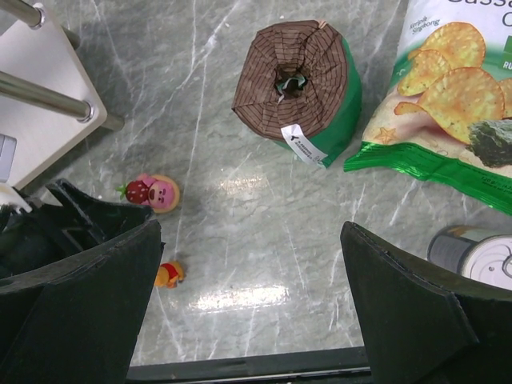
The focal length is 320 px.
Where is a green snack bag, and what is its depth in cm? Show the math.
Position in the image: (298, 96)
Opposite edges: (283, 145), (324, 21)
Apparent size = √((324 − 283)² + (145 − 21)²) = 131 px
Real size ≈ 11.8 cm
Depth = focal length × real size / apparent size = 320 × 11.8 / 131 = 28.8 cm
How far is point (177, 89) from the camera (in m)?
0.45
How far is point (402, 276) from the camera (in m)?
0.09
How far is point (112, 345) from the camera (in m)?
0.10
